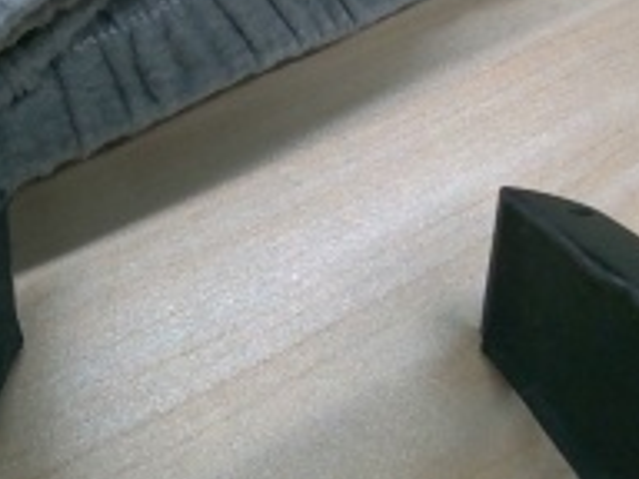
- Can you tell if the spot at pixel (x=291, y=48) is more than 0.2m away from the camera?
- No
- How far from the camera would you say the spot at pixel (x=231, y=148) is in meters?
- The image puts the spot at pixel (x=231, y=148) at a depth of 0.123m.
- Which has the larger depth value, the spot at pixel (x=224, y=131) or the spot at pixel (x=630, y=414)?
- Of the spot at pixel (x=224, y=131) and the spot at pixel (x=630, y=414), the one farther from the camera is the spot at pixel (x=224, y=131).
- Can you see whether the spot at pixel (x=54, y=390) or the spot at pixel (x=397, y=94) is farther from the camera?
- Of the spot at pixel (x=54, y=390) and the spot at pixel (x=397, y=94), the camera is farther from the spot at pixel (x=397, y=94).
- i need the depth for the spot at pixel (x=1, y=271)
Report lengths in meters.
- From the lens, the spot at pixel (x=1, y=271) is about 0.081m away.
